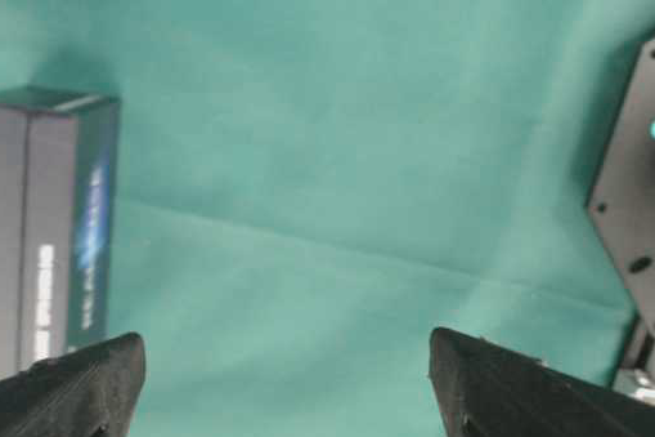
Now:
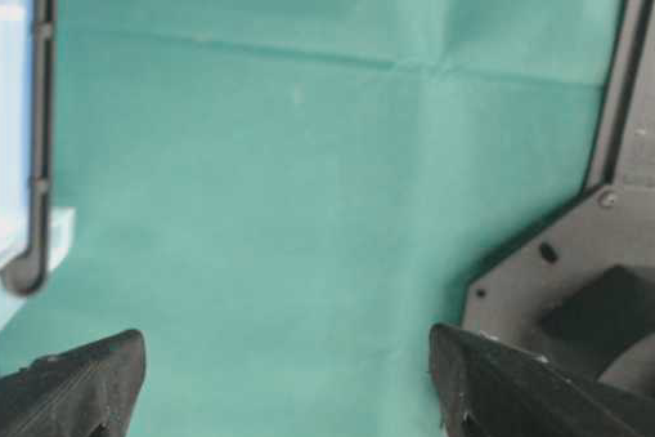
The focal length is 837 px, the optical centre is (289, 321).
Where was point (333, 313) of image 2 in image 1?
[488, 74]
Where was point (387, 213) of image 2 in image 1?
out of view
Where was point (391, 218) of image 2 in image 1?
out of view
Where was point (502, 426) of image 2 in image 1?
on the gripper
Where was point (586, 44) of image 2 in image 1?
out of view
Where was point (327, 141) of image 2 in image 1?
out of view
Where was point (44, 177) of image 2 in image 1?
out of view
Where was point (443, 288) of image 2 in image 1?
[607, 58]
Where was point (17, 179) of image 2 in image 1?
out of view
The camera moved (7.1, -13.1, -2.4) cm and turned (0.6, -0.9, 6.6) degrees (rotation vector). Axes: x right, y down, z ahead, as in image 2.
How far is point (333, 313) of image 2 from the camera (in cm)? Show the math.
In image 1: (488, 74)
Lens distortion: small
With the camera's turn undone = (488, 74) rotated by (-0.6, 0.9, -6.6) degrees = (472, 61)
Parallax in y = 61 − 313 = -252 px
Pixels from centre = 61 − 321 = -260 px
Depth = (focal length × move down − pixels from centre × move ahead) ÷ parallax = (837 × (-13.1) − (-260) × (-2.4)) ÷ (-252) = (-10964.7 − 624) ÷ (-252) = -11588.7 ÷ (-252) = 46.0 cm
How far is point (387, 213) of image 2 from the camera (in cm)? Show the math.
In image 1: out of view, so can't triangulate
Depth by eye ≈ 44.0 cm
